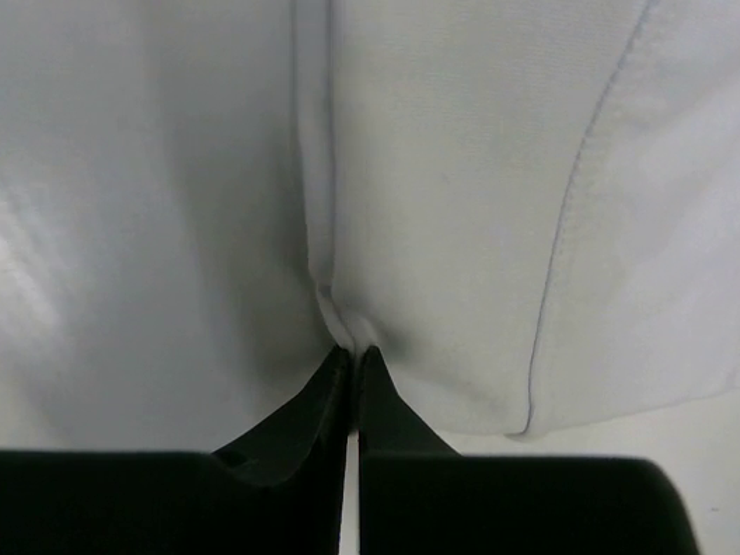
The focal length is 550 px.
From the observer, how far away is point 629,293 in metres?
0.173

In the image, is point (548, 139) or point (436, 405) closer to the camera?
point (548, 139)

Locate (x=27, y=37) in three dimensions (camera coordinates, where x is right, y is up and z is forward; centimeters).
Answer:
(-5.7, 4.0, 9.1)

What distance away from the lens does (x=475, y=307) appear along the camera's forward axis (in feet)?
0.523

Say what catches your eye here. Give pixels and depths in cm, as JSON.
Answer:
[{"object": "clothing", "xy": [478, 166], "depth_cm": 13.6}]

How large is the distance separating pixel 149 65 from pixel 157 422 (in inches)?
3.51

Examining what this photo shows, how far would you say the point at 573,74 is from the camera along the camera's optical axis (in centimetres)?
13.0

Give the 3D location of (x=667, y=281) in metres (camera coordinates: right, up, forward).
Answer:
(0.096, -0.001, 0.176)

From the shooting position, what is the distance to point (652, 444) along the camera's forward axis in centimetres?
23.5

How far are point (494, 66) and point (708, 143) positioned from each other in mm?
73

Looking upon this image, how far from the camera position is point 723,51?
0.446 feet

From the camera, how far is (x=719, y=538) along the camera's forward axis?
12.88 inches

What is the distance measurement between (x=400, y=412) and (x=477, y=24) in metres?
0.082

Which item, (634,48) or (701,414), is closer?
(634,48)

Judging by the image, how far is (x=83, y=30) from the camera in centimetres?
9.3

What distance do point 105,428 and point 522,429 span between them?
0.136 metres

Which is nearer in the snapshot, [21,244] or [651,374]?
[21,244]

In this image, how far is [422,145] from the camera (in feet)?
0.420
